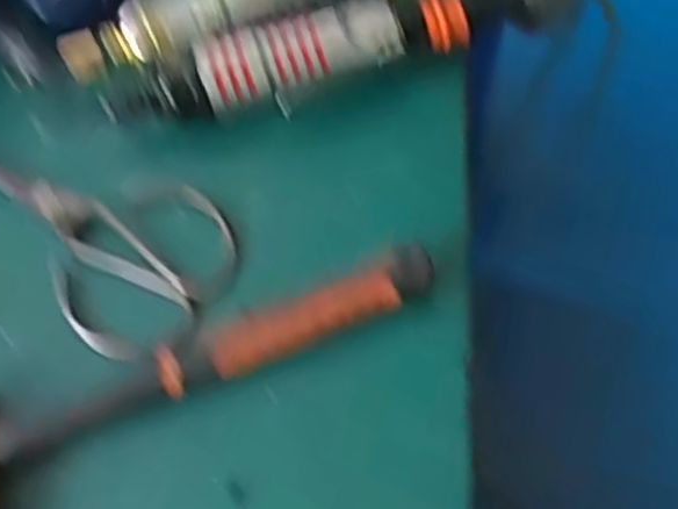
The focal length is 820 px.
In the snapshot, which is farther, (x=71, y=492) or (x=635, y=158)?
(x=635, y=158)

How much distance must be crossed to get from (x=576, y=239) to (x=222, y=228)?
81.8 centimetres

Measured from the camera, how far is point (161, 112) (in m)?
0.483

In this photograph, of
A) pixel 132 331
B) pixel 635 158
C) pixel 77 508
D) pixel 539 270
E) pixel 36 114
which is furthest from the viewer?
pixel 539 270

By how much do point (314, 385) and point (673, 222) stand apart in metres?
0.955

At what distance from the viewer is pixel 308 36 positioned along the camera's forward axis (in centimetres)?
47.2

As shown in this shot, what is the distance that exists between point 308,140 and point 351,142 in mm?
25

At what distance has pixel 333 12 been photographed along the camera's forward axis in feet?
1.558

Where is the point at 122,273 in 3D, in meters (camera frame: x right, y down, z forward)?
(-0.119, 0.011, 0.451)

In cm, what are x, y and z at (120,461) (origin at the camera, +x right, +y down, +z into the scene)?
(-10.6, 10.1, 39.9)

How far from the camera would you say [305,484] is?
39.2cm

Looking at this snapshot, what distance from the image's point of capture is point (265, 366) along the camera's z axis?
412mm

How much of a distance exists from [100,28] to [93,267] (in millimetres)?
152

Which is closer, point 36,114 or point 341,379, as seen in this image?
point 341,379

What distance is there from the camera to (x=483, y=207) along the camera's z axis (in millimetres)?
1173

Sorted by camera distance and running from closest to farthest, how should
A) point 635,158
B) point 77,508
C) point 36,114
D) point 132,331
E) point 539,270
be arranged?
point 77,508
point 132,331
point 36,114
point 635,158
point 539,270

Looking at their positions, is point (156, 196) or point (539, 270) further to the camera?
point (539, 270)

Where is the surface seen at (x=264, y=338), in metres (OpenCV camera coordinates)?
(-0.038, 0.042, 0.414)

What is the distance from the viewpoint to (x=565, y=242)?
1.194 meters

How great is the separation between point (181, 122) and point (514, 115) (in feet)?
2.044

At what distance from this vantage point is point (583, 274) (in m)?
1.236

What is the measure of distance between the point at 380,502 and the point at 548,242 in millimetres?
849

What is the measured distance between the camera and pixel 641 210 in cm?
119.5
